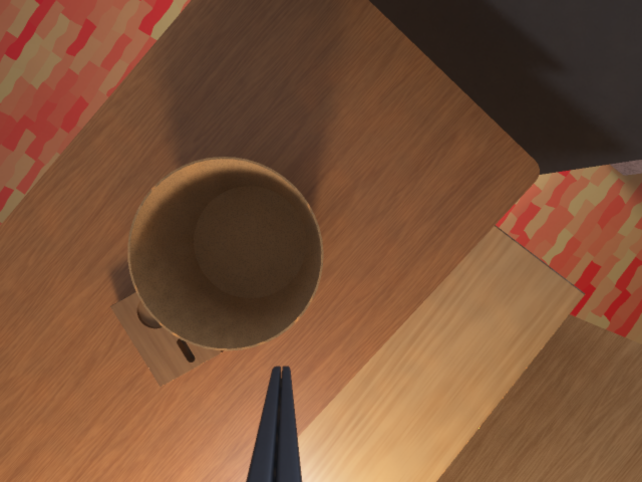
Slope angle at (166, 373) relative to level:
0 degrees
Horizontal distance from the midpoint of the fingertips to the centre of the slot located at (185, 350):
15.8cm
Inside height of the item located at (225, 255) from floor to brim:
11.9cm
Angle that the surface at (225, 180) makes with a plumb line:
9 degrees
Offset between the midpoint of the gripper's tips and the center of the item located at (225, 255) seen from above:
6.2cm
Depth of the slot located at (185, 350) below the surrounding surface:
1.1cm
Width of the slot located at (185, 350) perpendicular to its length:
0.9cm
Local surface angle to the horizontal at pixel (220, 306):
81 degrees
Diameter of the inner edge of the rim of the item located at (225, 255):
15.0cm
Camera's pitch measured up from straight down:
5 degrees
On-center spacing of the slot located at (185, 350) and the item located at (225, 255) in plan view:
13.3cm
